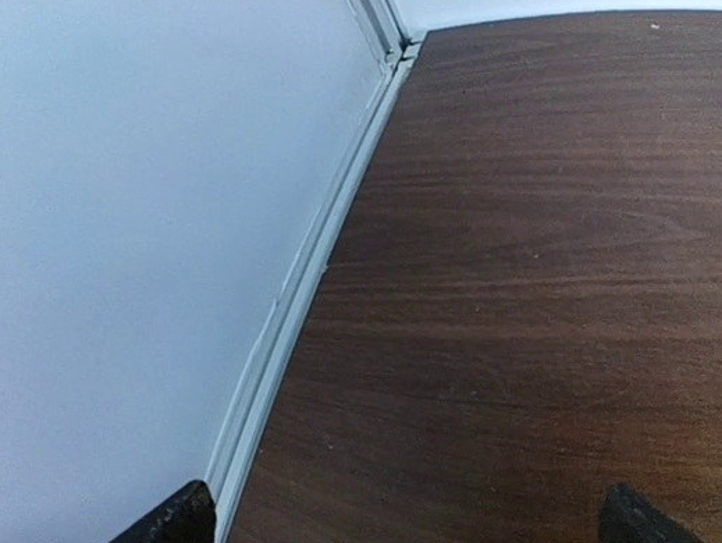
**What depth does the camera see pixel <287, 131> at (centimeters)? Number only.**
32.1

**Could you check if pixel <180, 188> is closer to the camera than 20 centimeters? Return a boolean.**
false

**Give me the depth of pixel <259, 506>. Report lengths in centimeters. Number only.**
20.0

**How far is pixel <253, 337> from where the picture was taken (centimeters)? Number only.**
29.9

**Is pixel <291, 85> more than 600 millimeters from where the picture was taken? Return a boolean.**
false

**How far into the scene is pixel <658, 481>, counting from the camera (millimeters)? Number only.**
136

